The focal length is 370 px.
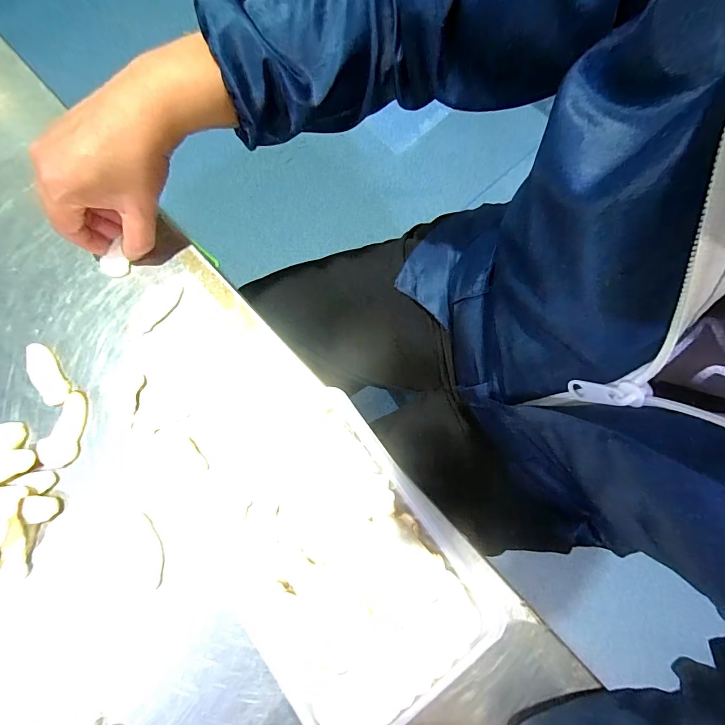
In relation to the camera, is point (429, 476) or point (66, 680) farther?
point (429, 476)

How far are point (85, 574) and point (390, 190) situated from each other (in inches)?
48.02

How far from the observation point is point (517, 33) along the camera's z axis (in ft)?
0.673

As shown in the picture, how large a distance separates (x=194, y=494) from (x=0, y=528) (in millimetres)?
136

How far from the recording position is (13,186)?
35.3 centimetres

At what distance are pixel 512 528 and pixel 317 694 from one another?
0.770 feet

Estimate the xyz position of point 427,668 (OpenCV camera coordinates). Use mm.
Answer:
(42, 200, 242)

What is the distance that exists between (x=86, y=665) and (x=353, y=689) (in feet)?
0.651

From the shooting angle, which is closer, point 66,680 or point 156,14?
point 66,680

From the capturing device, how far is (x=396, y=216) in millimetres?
1220

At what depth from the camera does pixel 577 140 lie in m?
0.151

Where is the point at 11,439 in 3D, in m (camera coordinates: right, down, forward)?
(-0.279, 0.061, 0.295)

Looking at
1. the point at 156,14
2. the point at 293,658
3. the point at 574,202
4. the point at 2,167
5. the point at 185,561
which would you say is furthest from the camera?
the point at 156,14

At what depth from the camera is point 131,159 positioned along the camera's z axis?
0.860ft

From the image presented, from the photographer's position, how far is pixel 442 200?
4.035 feet

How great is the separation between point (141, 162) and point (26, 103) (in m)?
0.253

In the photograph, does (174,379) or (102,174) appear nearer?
(102,174)

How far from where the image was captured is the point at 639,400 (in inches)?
5.67

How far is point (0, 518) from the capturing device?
10.77 inches

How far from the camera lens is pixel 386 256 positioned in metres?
0.487

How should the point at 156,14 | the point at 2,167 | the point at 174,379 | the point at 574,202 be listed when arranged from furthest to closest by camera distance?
the point at 156,14 > the point at 2,167 > the point at 174,379 > the point at 574,202

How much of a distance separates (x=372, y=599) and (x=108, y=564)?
20.3cm

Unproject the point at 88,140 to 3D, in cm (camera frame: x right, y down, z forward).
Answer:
(-18.6, -15.1, 25.2)
